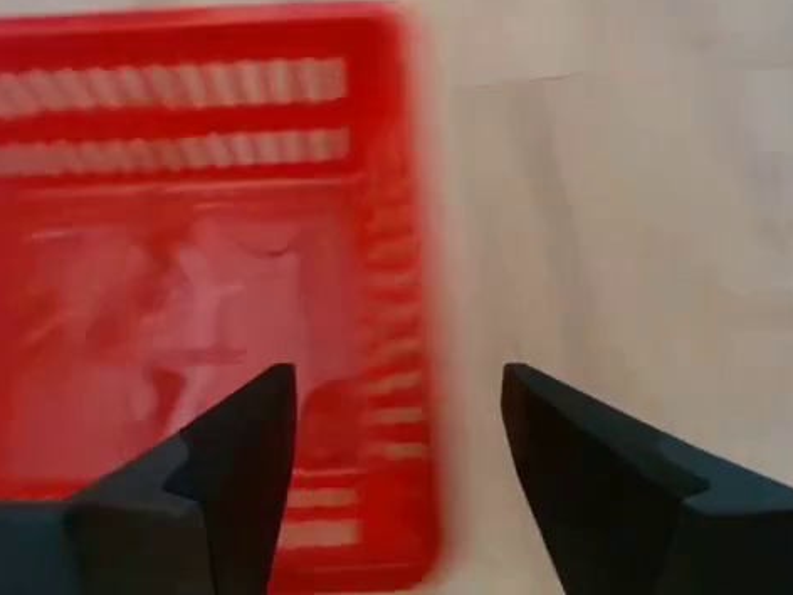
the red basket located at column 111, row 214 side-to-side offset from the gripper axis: 7.9 cm left
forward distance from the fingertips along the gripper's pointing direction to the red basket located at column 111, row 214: 6.2 cm
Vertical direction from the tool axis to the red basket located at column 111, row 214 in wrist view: up
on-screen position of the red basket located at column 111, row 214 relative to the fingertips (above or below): above
